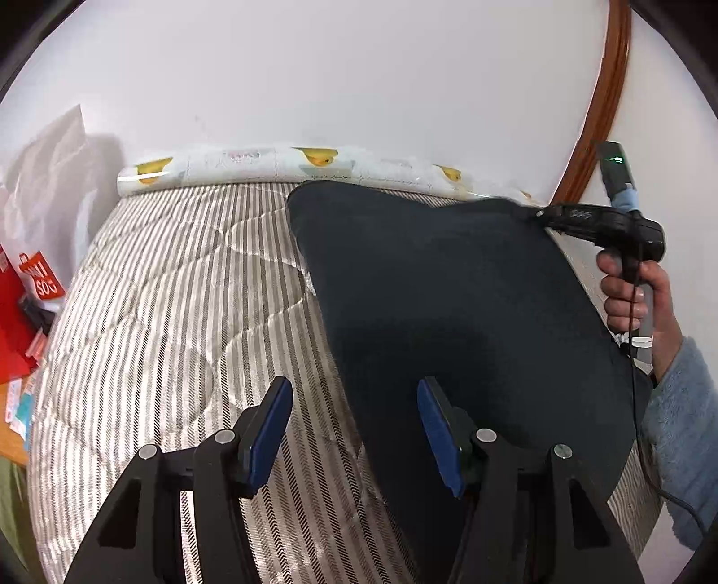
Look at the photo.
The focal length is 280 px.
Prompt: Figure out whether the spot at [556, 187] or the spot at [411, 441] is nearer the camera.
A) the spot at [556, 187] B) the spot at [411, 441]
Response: B

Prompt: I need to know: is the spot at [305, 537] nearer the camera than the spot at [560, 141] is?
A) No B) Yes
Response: B

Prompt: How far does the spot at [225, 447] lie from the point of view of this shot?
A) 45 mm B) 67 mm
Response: B

